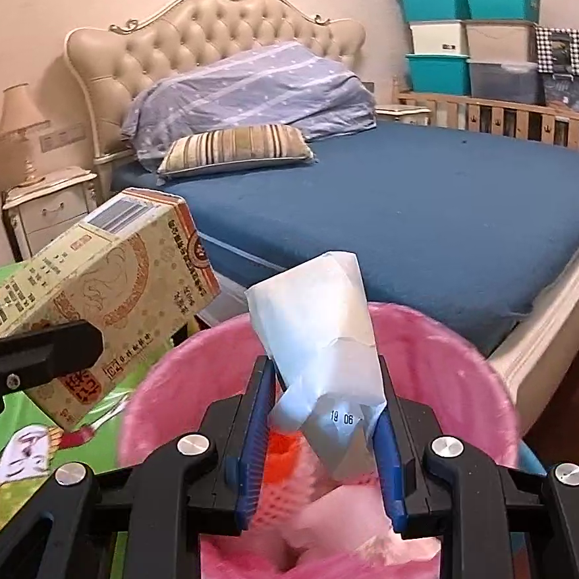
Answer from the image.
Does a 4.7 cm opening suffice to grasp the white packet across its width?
yes
